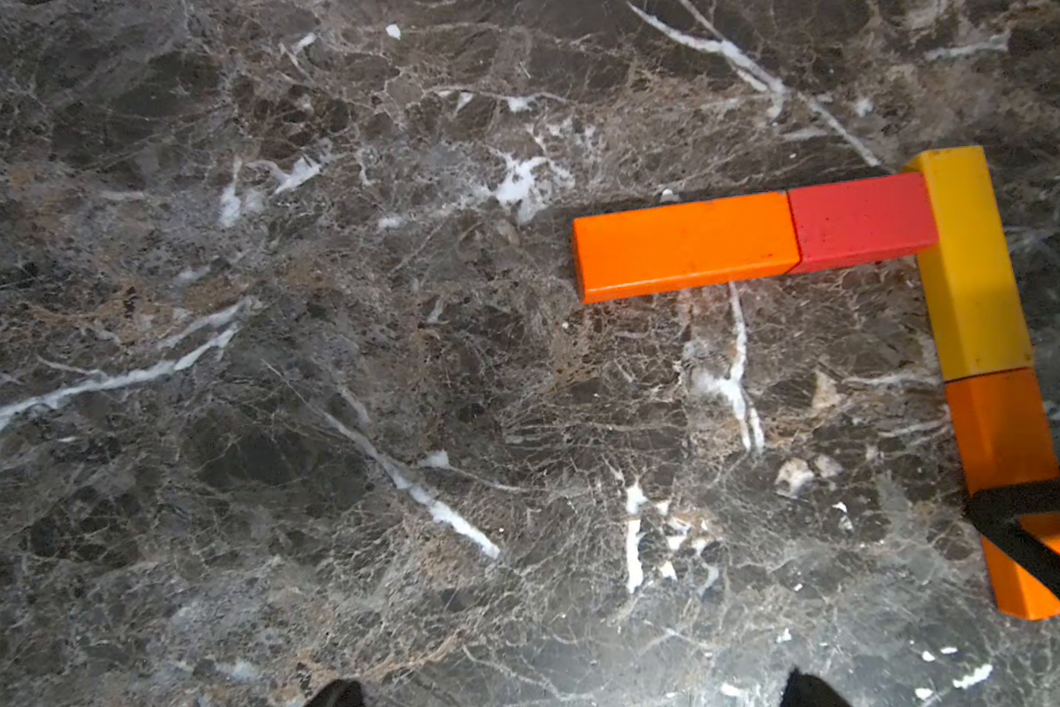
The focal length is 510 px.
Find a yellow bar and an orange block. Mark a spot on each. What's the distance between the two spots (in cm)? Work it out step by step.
Yellow bar: at (970, 291), depth ≈ 20.9 cm
Orange block: at (651, 250), depth ≈ 20.2 cm
Gap in the image plane ≈ 13.3 cm
Depth gap = 20.9 - 20.2 = 0.7 cm
Distance = √(gap in the image plane² + depth gap²) = √(13.3² + 0.7²) = 13.3 cm
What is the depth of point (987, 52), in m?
0.24
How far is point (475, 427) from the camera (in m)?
0.20
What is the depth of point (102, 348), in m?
0.20
